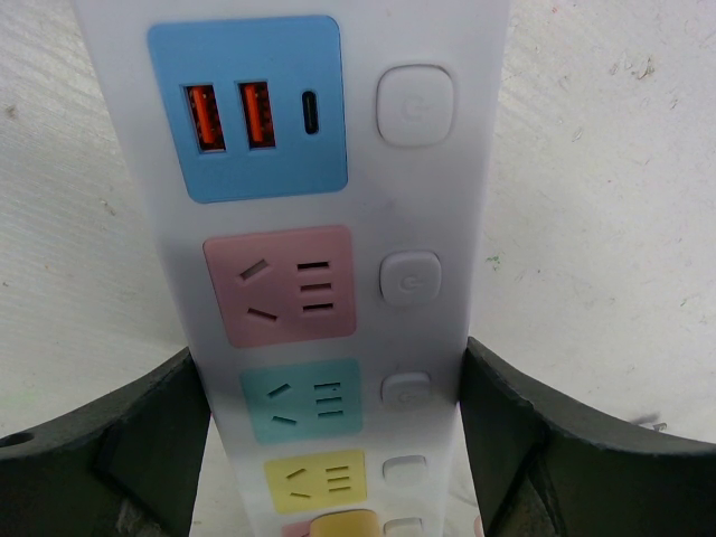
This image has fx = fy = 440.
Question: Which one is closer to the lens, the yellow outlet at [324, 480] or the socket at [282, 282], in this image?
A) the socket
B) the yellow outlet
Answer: A)

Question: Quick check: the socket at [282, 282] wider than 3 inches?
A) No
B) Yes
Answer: A)

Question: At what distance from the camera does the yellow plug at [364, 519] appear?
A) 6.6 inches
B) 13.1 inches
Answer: A)

